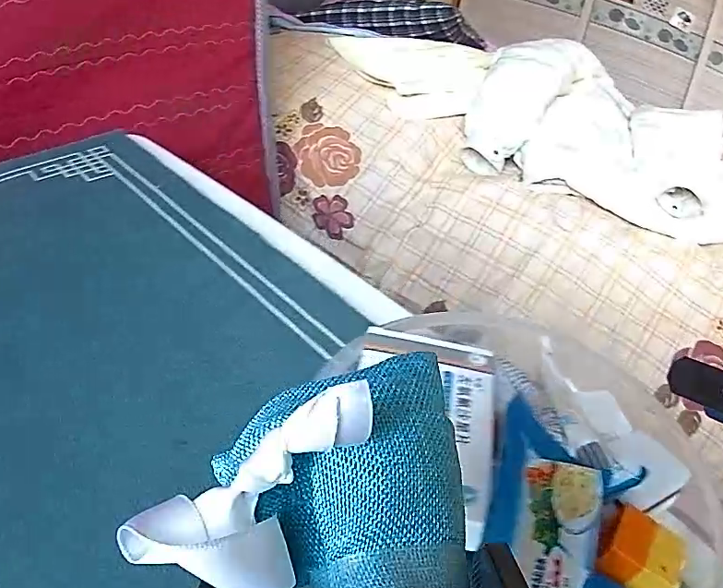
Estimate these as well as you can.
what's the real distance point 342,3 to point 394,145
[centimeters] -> 50.1
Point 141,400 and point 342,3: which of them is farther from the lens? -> point 342,3
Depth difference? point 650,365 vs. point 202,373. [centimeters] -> 58.1
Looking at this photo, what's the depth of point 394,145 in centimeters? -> 104.2
